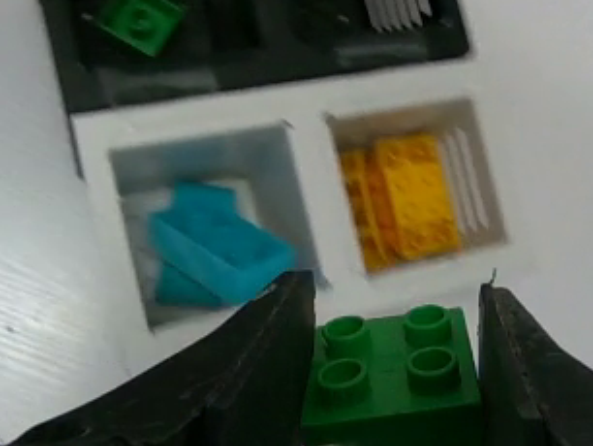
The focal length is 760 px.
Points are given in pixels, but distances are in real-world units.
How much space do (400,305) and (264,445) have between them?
236mm

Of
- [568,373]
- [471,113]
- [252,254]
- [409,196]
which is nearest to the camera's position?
[568,373]

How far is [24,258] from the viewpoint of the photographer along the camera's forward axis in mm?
431

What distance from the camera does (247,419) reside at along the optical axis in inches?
3.78

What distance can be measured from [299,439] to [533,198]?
413 millimetres

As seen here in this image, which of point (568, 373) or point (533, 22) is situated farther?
point (533, 22)

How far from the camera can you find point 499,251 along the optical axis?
13.77 inches

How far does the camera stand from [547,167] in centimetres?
51.3

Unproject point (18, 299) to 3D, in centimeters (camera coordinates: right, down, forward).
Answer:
(-14.3, 4.0, 42.8)

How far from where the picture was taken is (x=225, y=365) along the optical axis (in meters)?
0.101

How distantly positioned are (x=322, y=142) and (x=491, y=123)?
0.086 metres

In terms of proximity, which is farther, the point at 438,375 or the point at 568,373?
the point at 438,375

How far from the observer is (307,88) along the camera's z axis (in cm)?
34.3

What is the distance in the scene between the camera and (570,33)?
1.755ft

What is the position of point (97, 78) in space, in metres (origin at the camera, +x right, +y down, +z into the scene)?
(-0.079, -0.059, 0.324)

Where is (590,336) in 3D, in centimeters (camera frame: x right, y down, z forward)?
(20.1, 7.8, 50.0)

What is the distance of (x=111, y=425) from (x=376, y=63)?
0.293 meters

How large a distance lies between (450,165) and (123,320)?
178 millimetres

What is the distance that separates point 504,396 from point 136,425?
0.044 m

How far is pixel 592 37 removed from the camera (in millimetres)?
539

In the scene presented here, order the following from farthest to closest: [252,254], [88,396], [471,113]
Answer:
[88,396]
[471,113]
[252,254]

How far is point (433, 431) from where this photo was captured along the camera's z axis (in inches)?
5.09

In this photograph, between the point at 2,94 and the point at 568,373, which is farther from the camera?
the point at 2,94
